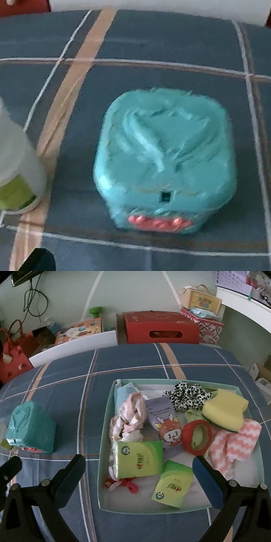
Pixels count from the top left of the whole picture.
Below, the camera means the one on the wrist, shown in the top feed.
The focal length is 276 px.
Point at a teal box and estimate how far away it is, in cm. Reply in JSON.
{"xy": [165, 171], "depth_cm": 15.3}
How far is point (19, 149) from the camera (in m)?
0.180
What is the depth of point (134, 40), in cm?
34.5
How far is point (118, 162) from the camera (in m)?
0.155
